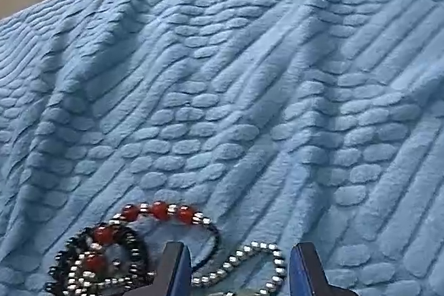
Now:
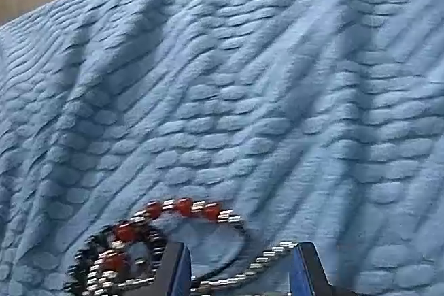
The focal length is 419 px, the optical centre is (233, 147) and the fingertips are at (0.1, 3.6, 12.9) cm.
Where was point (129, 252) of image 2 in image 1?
[107, 253]
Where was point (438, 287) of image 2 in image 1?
[400, 284]
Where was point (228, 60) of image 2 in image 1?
[200, 68]
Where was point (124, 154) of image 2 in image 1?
[101, 159]
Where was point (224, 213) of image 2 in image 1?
[197, 215]
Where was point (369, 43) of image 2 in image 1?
[336, 52]
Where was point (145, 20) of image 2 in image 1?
[120, 28]
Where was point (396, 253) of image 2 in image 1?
[358, 252]
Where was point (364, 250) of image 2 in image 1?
[328, 249]
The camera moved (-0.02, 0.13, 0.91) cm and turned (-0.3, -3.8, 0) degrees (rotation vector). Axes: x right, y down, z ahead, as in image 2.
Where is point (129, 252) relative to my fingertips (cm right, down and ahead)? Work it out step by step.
In image 1: (107, 253)
Lens distortion: too large to triangulate
Depth ≈ 16.3 cm
Right of the camera ≈ -4.2 cm
Down from the camera ≈ 4.2 cm
Offset = (right, down, depth) - fingertips = (-4.2, 4.2, 16.3) - (0.1, 3.6, 12.9) = (-4.3, 0.6, 3.4) cm
Between the fingers? no
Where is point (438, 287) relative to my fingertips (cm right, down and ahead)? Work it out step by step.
In image 1: (400, 284)
Lens distortion: too large to triangulate
Depth ≈ 12.4 cm
Right of the camera ≈ 7.0 cm
Down from the camera ≈ 4.7 cm
Offset = (right, down, depth) - fingertips = (7.0, 4.7, 12.4) - (0.1, 3.6, 12.9) = (6.9, 1.1, -0.5) cm
Between the fingers? no
